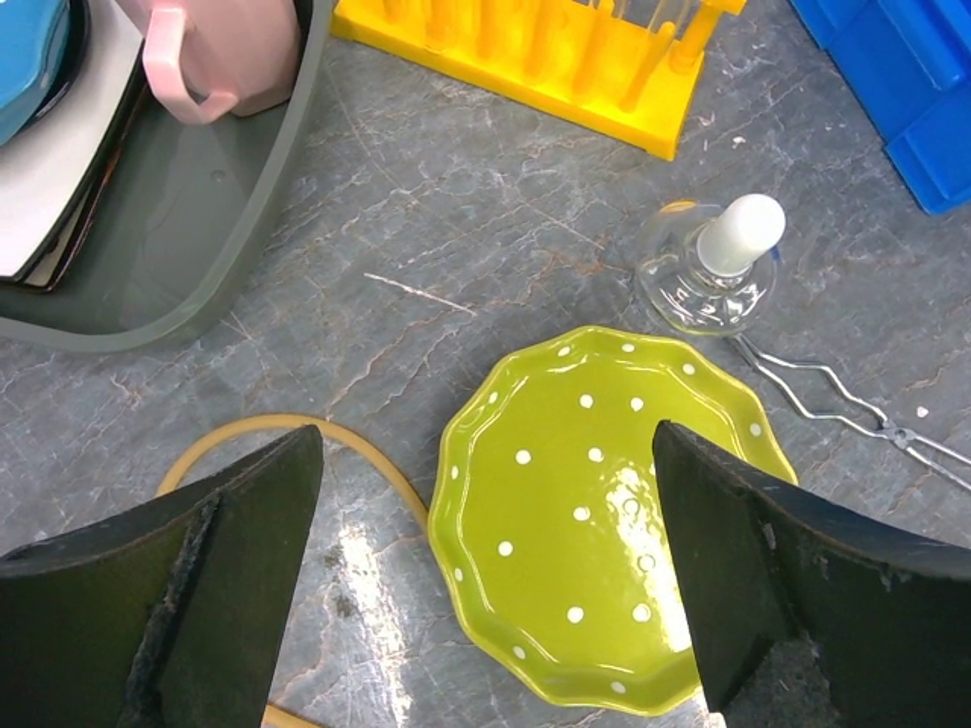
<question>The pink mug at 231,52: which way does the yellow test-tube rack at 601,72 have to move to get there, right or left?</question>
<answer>Left</answer>
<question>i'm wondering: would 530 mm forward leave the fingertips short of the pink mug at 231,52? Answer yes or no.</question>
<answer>No</answer>
